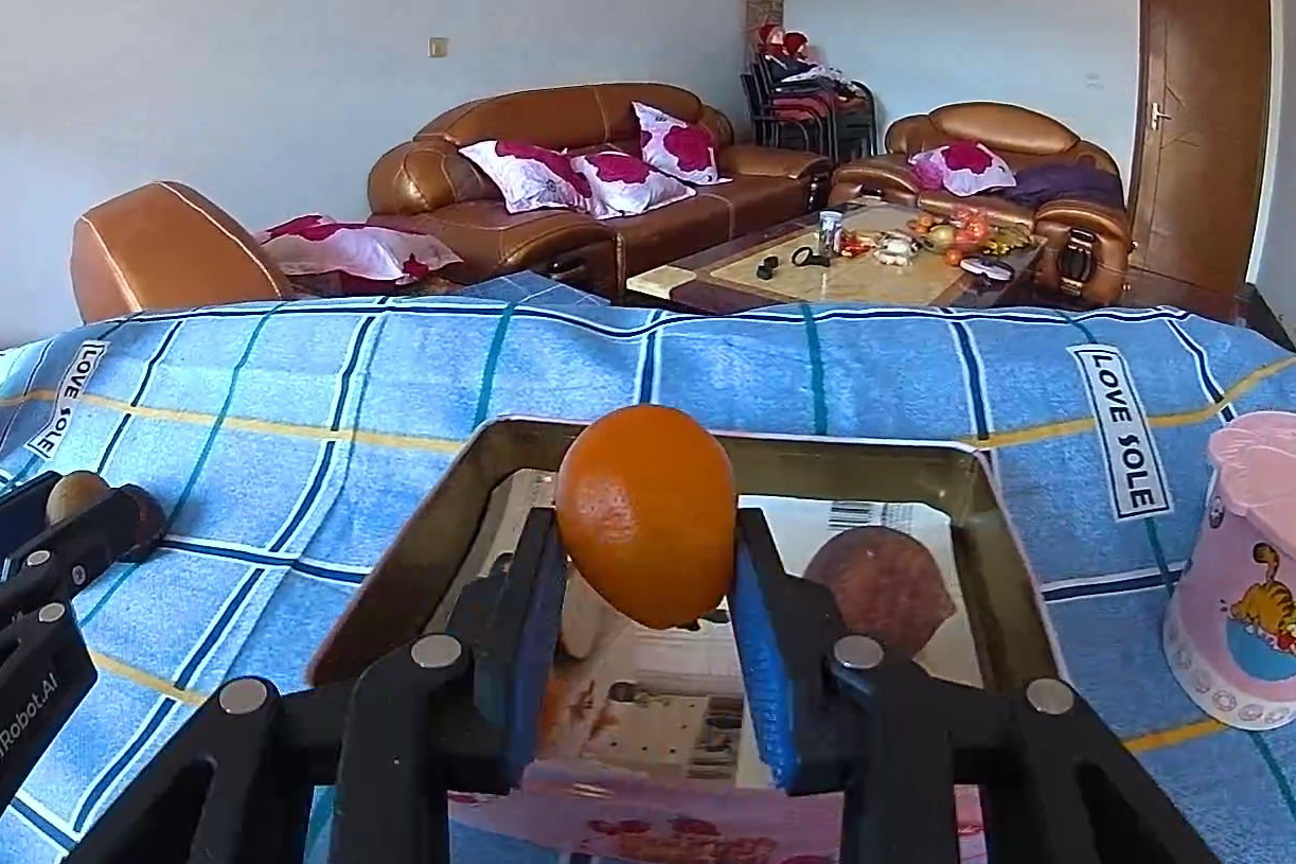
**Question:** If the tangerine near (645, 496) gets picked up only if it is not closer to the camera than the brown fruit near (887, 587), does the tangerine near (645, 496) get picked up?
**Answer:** no

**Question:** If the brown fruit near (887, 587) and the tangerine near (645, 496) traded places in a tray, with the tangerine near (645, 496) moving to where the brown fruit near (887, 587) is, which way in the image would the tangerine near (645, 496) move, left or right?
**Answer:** right

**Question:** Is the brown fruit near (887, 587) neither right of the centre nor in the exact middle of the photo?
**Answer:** no

